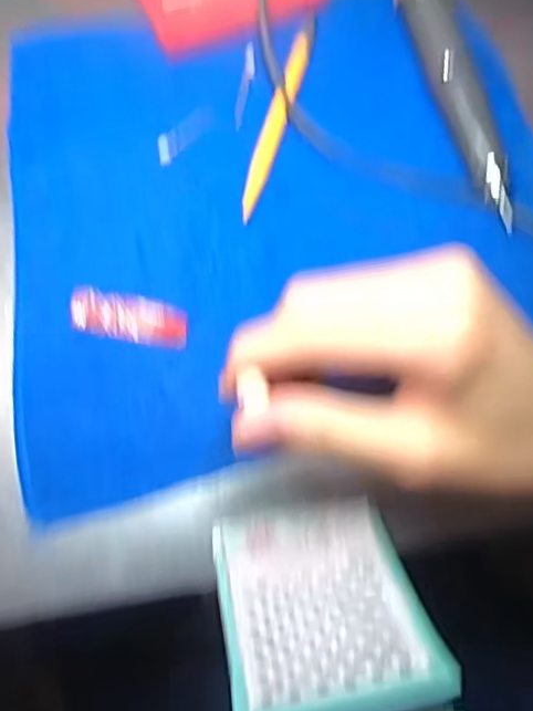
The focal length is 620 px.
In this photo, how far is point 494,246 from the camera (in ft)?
1.054

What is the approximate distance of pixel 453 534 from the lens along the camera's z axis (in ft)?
0.913

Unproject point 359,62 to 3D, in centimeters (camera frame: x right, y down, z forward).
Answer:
(5.4, -17.2, 34.9)

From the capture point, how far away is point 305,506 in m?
0.289

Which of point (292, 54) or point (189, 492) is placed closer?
point (189, 492)

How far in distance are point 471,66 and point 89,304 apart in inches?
9.56

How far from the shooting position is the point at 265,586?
0.873 feet

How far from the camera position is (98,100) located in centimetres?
33.4

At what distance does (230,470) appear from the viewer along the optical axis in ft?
0.972

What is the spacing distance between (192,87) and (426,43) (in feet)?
0.441

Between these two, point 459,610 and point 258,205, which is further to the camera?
point 459,610

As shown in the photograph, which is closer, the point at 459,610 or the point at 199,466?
the point at 199,466

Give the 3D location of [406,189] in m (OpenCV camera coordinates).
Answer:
(0.075, -0.091, 0.331)

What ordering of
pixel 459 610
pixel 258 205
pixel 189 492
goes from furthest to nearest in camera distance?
pixel 459 610, pixel 258 205, pixel 189 492

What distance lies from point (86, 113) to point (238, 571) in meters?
0.250

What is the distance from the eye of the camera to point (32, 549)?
279 mm

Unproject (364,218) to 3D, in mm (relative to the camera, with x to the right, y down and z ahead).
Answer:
(52, -75, 329)

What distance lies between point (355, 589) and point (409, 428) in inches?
3.38

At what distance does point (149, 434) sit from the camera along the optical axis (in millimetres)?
298

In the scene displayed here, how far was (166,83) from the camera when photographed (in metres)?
0.342

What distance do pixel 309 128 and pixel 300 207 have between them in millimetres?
47

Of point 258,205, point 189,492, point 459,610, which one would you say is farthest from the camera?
point 459,610

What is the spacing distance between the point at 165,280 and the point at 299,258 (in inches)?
2.77
